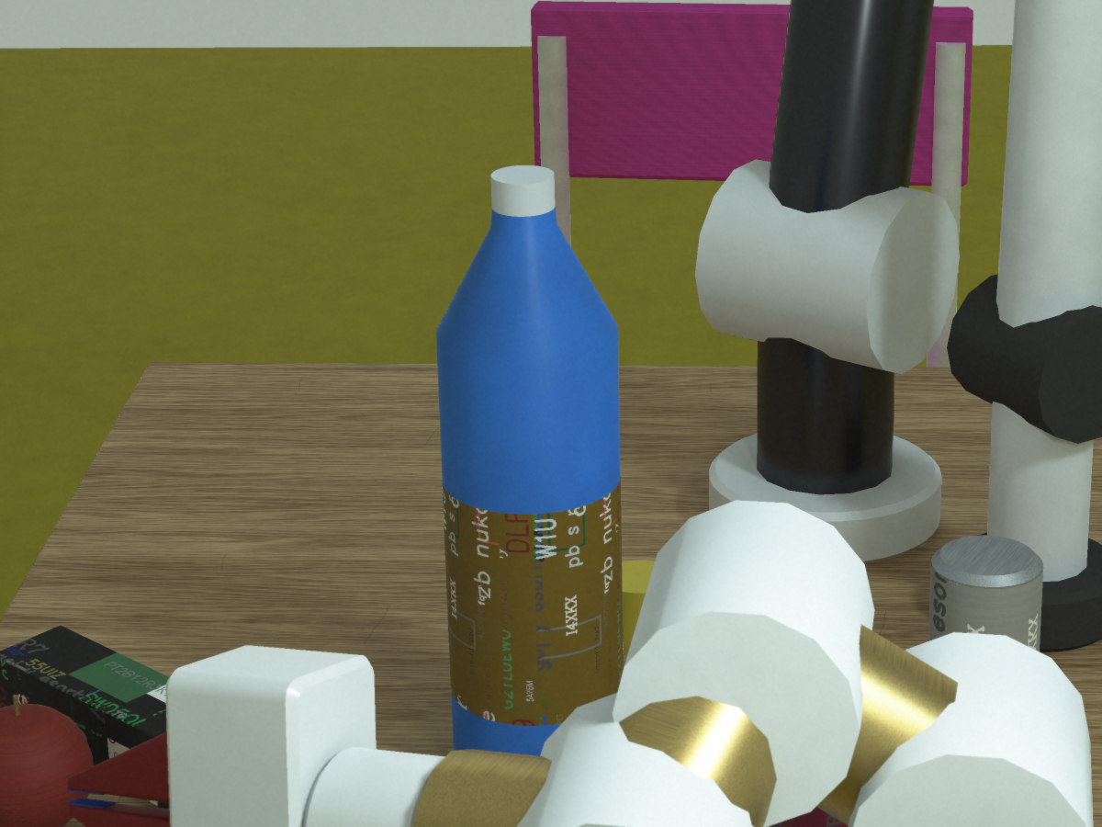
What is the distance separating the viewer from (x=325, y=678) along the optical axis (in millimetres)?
993

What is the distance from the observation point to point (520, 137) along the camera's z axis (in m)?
5.203

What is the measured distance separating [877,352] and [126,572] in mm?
460

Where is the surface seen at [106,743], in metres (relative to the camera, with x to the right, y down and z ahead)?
(-0.225, 0.167, 1.407)

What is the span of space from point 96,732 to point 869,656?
56.1 centimetres

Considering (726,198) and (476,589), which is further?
(726,198)

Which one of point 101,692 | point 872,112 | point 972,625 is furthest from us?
point 872,112

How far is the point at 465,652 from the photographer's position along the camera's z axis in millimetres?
1380

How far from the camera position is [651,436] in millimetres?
1817

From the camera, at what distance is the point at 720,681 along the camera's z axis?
0.945 metres

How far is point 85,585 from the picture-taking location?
5.343 ft

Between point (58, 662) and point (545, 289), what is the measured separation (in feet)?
1.135

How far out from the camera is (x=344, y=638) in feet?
5.113

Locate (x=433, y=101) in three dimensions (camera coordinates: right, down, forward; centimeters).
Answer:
(-22.9, -61.0, 544.1)

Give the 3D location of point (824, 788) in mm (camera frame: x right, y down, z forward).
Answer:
(94, 129, 954)

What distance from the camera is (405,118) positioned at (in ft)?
17.498

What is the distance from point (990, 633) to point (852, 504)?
0.316m

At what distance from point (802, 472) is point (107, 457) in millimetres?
467

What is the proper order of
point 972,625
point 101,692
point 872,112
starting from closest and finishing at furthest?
1. point 972,625
2. point 101,692
3. point 872,112

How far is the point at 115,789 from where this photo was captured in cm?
104.2

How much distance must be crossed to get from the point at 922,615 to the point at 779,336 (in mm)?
182

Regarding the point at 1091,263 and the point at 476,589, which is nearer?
the point at 476,589

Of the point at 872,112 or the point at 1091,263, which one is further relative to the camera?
the point at 872,112
